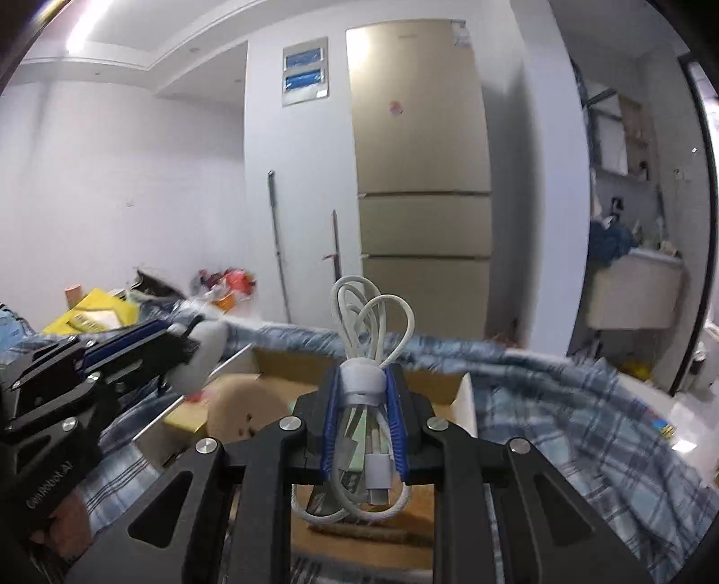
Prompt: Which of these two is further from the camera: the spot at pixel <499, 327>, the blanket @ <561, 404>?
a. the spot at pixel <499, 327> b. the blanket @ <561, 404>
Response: a

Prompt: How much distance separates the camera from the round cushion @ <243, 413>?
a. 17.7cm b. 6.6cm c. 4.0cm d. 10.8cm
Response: a

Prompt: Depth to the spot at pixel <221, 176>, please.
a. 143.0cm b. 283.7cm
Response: b

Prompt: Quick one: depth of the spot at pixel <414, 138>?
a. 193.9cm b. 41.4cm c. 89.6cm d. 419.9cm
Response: c

